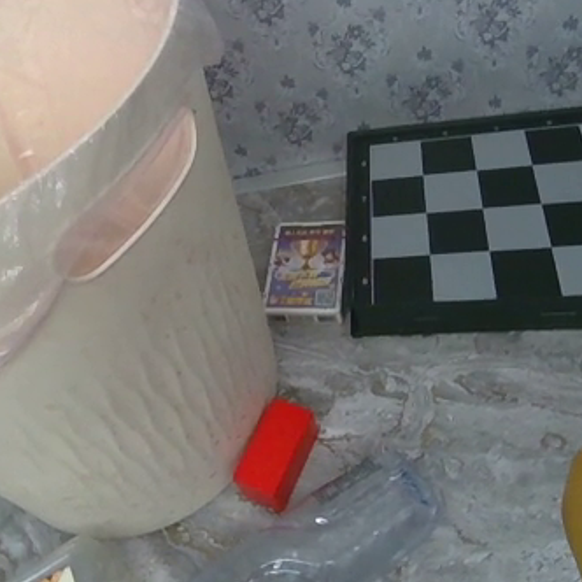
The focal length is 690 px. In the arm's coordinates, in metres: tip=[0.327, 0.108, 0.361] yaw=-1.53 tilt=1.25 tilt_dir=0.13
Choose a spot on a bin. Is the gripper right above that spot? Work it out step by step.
Bin: at (11, 248)
Going straight down, the gripper lands: below the image
Offset right in the image: about -0.089 m
Offset up in the image: about 0.119 m
Image right, in the arm's axes = (cos(yaw), sin(yaw)) = (cos(-1.53), sin(-1.53)) = (0.041, -0.999)
Image up, in the arm's axes = (-sin(yaw), cos(yaw)) = (0.999, 0.041)
Move = offset right * image right + offset up * image up = -0.089 * (0.041, -0.999) + 0.119 * (0.999, 0.041) = (0.115, 0.094) m
Goal = tip + move = (0.327, 0.108) + (0.115, 0.094) = (0.442, 0.202) m
Length of the move = sqrt(0.115^2 + 0.094^2) = 0.149 m
Lined up (within 0.02 m)? 0.149 >= 0.02, so no
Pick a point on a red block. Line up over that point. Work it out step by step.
Red block: at (276, 451)
Going straight down, the gripper lands: below the image
Offset right in the image: about -0.055 m
Offset up in the image: about 0.166 m
Image right, in the arm's axes = (cos(yaw), sin(yaw)) = (cos(-1.53), sin(-1.53)) = (0.041, -0.999)
Image up, in the arm's axes = (-sin(yaw), cos(yaw)) = (0.999, 0.041)
Move = offset right * image right + offset up * image up = -0.055 * (0.041, -0.999) + 0.166 * (0.999, 0.041) = (0.164, 0.062) m
Goal = tip + move = (0.327, 0.108) + (0.164, 0.062) = (0.491, 0.170) m
Length of the move = sqrt(0.164^2 + 0.062^2) = 0.175 m
Lined up before moving (within 0.02 m)? 0.175 >= 0.02, so no
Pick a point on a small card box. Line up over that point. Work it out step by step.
Small card box: at (307, 267)
Going straight down, the gripper lands: below the image
Offset right in the image: about -0.021 m
Offset up in the image: about 0.317 m
Image right, in the arm's axes = (cos(yaw), sin(yaw)) = (cos(-1.53), sin(-1.53)) = (0.041, -0.999)
Image up, in the arm's axes = (-sin(yaw), cos(yaw)) = (0.999, 0.041)
Move = offset right * image right + offset up * image up = -0.021 * (0.041, -0.999) + 0.317 * (0.999, 0.041) = (0.316, 0.034) m
Goal = tip + move = (0.327, 0.108) + (0.316, 0.034) = (0.643, 0.142) m
Length of the move = sqrt(0.316^2 + 0.034^2) = 0.318 m
Lined up before moving (within 0.02 m)? 0.318 >= 0.02, so no
